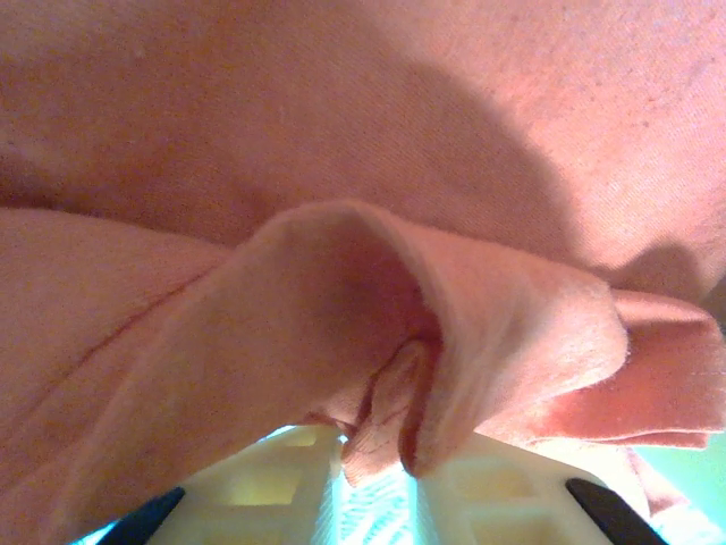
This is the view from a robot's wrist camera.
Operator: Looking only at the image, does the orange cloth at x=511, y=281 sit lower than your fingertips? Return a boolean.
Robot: False
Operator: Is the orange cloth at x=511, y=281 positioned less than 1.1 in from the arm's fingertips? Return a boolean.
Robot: False
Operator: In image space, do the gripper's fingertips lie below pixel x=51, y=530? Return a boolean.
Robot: False
